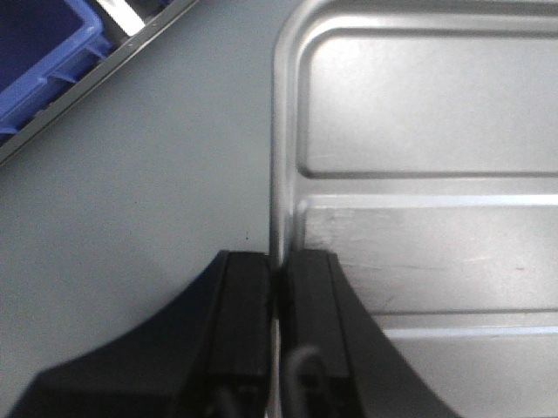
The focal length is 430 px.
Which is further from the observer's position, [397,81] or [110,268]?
[110,268]

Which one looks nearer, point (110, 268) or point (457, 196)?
point (457, 196)

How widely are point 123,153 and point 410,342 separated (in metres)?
0.87

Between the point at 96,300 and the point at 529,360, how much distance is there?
926 mm

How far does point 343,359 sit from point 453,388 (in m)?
0.09

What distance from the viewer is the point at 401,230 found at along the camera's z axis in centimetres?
11.9

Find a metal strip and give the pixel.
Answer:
(131, 51)

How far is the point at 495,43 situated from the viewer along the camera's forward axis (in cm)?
10.6

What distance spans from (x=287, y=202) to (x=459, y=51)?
5.6cm

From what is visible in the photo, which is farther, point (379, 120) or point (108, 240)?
point (108, 240)

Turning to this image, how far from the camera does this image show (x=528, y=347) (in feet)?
0.46

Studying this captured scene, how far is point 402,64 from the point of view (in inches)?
4.20

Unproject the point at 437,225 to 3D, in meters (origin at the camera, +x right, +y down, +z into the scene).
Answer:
(0.046, 0.010, 0.119)

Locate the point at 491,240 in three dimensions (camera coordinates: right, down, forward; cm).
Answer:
(6.5, 1.5, 12.8)

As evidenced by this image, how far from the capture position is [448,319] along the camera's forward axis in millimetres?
137

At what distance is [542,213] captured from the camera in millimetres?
120

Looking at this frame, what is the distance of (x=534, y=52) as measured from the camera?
0.355 feet

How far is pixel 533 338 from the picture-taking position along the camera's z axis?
139mm
